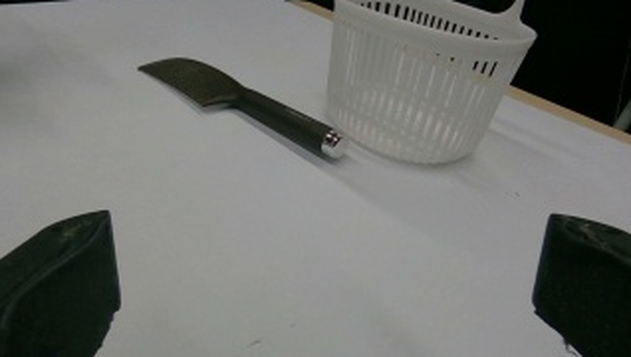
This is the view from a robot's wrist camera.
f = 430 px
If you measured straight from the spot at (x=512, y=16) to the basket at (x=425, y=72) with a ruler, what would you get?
about 9.0cm
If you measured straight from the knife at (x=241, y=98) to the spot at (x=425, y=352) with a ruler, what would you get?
about 23.7cm
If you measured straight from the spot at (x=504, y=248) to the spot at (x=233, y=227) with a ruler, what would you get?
about 15.8cm
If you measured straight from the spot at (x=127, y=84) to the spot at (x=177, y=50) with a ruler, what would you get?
about 9.2cm
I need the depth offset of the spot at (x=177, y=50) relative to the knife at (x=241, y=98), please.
about 9.0cm
